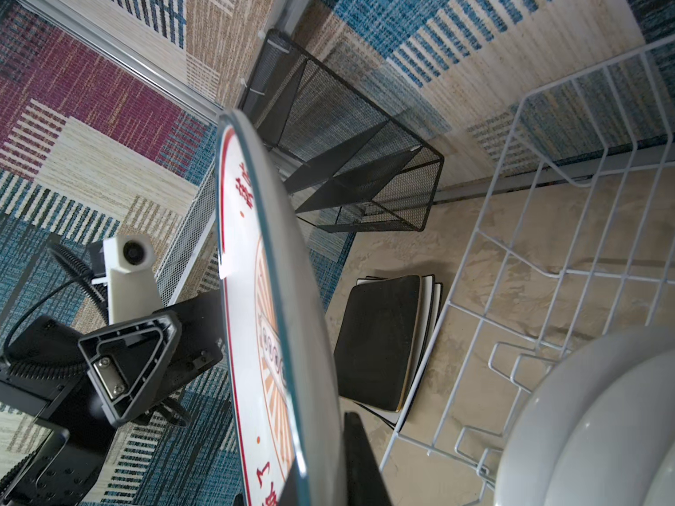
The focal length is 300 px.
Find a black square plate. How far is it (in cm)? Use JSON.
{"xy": [377, 341], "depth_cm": 50.5}
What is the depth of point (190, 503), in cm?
72.8
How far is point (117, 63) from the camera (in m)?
0.623
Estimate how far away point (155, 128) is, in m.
0.662
